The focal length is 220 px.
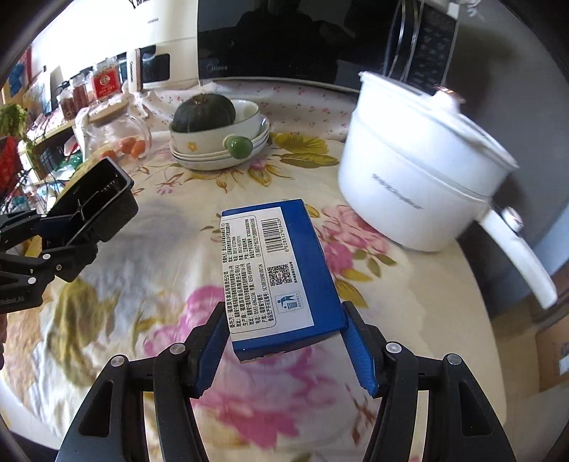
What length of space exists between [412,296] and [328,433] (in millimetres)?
172

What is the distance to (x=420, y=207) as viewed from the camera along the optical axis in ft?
0.654

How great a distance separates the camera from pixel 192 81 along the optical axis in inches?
14.64

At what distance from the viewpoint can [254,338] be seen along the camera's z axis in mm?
95

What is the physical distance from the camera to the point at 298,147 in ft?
1.240

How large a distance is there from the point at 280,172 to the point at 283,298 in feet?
0.855

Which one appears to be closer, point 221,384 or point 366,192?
point 221,384

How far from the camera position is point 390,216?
23.2cm

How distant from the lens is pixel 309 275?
0.372 ft

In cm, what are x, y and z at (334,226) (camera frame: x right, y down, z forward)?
(6.1, -3.0, 27.0)

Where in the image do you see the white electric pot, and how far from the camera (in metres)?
(420, 185), 0.183 metres

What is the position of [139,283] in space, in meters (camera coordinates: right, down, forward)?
(-0.159, 0.037, 0.198)

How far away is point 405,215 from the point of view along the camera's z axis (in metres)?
0.217

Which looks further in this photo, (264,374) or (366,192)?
(366,192)

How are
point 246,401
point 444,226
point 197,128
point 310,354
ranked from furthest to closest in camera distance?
1. point 197,128
2. point 444,226
3. point 310,354
4. point 246,401

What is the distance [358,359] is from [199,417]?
14.5 cm

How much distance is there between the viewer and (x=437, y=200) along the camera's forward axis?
18.4 centimetres

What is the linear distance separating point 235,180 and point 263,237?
21.1 cm
